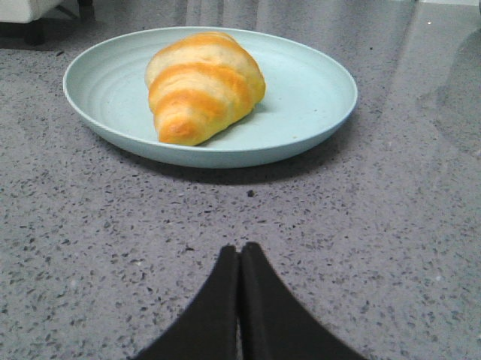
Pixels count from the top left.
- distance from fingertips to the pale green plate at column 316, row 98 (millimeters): 205
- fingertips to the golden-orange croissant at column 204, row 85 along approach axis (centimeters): 13
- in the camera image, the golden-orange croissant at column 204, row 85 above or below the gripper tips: above
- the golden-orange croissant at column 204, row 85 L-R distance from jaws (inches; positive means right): -1
